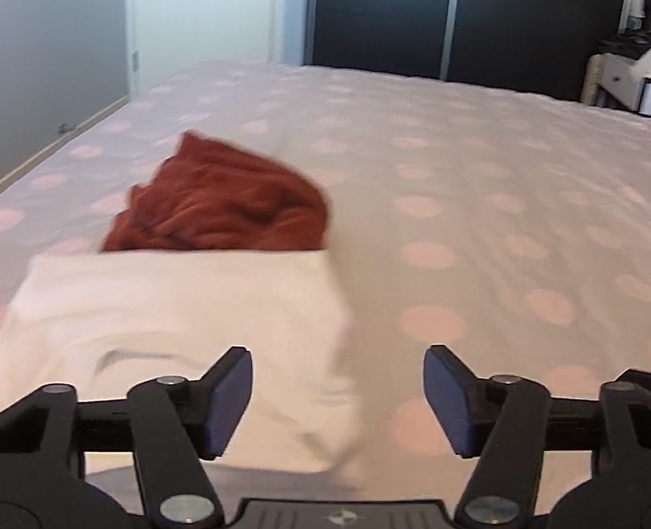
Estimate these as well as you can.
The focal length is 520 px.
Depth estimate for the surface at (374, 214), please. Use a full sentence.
From the viewpoint of this photo, the surface at (374, 214) is 0.83 metres away.

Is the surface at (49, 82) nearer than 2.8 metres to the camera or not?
yes

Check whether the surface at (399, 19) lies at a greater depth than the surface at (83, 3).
yes

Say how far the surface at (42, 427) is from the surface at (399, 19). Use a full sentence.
The surface at (42, 427) and the surface at (399, 19) sit about 2.67 metres from each other.

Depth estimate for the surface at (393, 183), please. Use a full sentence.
The distance from the camera to the surface at (393, 183) is 0.93 metres.

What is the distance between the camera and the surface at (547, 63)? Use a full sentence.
The depth of the surface at (547, 63) is 2.39 metres.

